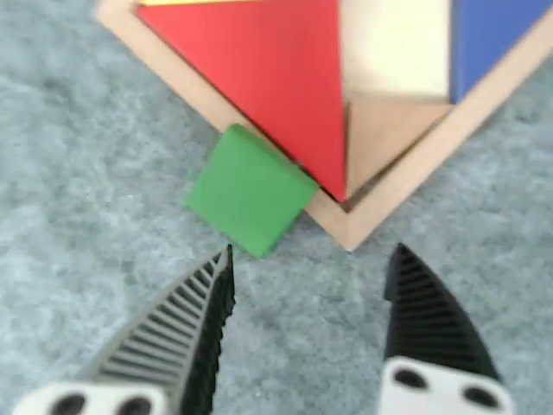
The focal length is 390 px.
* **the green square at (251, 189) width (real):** 34 millimeters.
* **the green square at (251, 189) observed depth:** 129 millimeters.
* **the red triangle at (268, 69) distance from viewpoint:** 125 millimeters.
